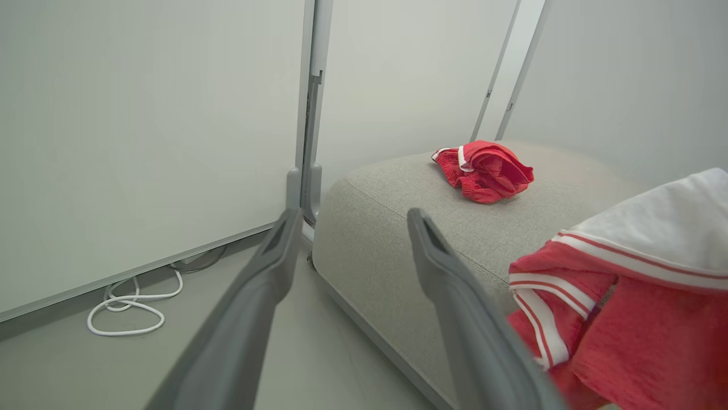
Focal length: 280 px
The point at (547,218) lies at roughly 17.4 in from the camera.
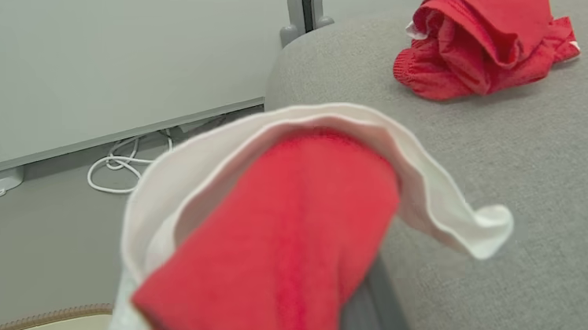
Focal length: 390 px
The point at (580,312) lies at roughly 8.0 in from the camera.
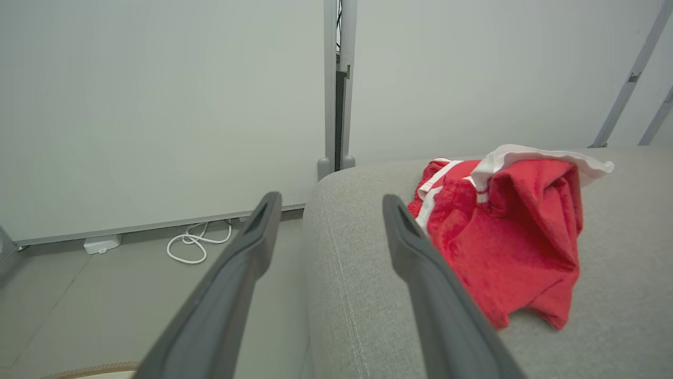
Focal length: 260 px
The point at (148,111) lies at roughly 23.6 in from the camera.
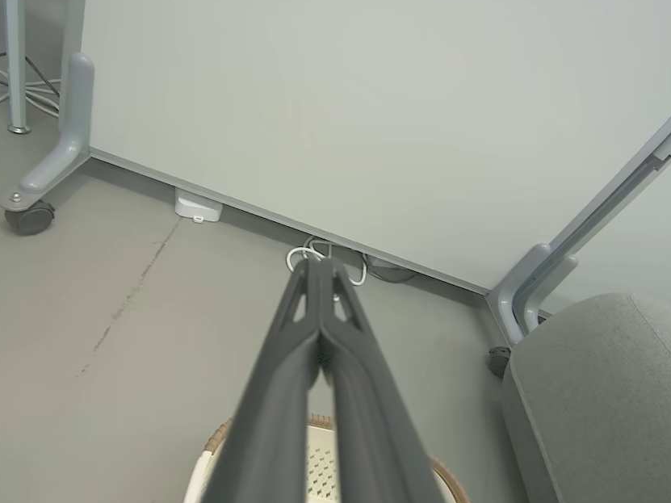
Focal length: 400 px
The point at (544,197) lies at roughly 30.6 in from the camera.
